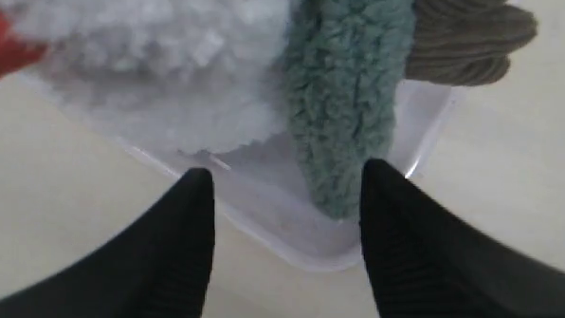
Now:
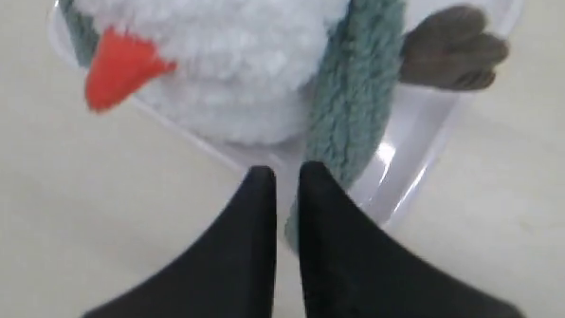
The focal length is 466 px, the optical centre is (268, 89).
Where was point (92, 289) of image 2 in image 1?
hidden
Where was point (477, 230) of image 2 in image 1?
hidden
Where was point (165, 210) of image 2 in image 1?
[97, 224]
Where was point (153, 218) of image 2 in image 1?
[82, 234]
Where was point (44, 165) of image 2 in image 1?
out of view
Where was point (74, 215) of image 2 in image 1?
out of view
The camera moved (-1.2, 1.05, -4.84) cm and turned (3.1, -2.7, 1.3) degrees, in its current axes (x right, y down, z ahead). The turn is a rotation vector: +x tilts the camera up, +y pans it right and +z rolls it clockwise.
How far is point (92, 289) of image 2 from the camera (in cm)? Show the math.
Same point in image 1: hidden, so can't triangulate
Depth: about 29.5 cm
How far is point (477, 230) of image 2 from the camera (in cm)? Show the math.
Same point in image 1: hidden, so can't triangulate
Depth: about 27.7 cm
